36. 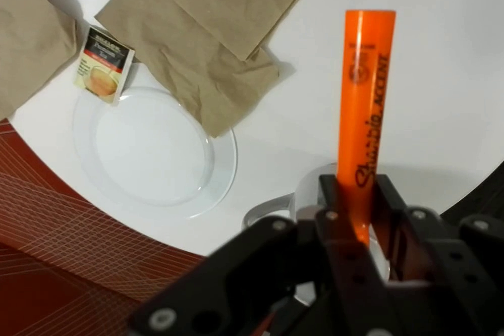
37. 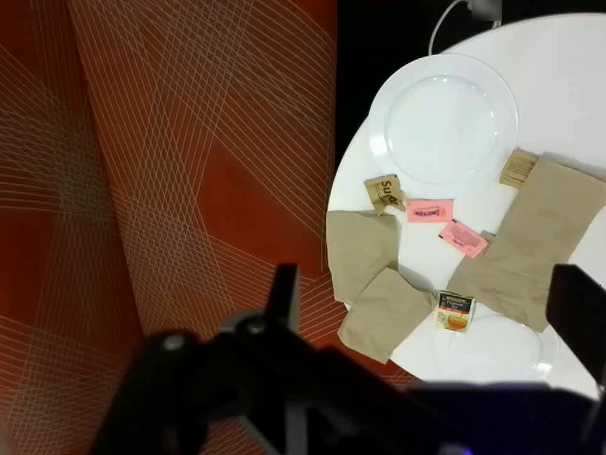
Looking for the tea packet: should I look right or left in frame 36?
left
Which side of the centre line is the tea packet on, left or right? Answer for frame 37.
right
